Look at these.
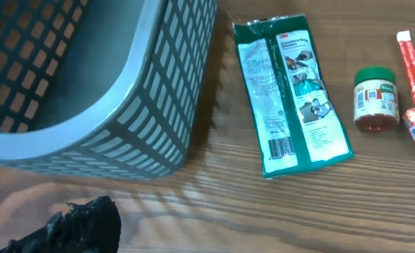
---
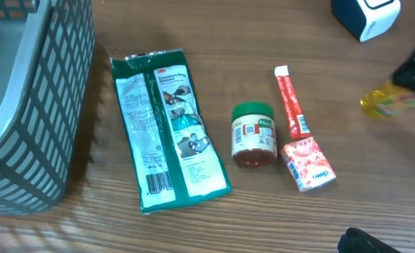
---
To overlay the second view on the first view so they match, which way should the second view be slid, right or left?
Right.

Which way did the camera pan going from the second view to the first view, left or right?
Left.

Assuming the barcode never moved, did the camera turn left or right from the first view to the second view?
Right.

